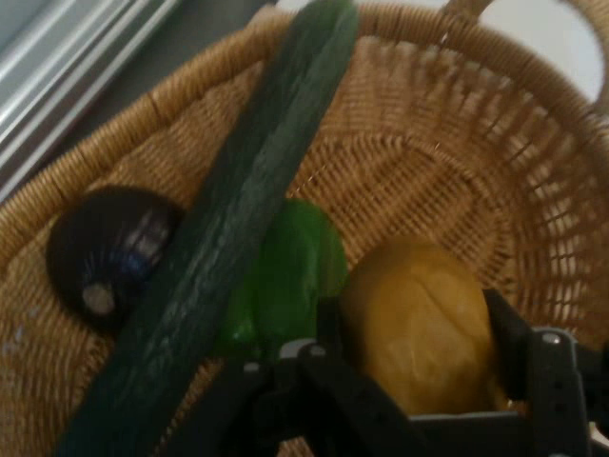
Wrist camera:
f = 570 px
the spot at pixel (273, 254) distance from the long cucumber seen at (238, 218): 33 mm
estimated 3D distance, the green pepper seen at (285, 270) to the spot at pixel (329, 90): 75 mm
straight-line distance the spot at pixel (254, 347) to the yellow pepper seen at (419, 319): 99 mm
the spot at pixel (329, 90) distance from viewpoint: 230 mm
